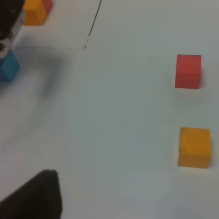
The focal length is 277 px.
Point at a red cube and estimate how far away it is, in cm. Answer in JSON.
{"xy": [188, 70], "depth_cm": 43.9}
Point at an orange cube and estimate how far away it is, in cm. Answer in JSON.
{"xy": [195, 147], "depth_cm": 35.7}
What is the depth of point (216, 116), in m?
0.432
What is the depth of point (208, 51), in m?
0.527
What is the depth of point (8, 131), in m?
0.413
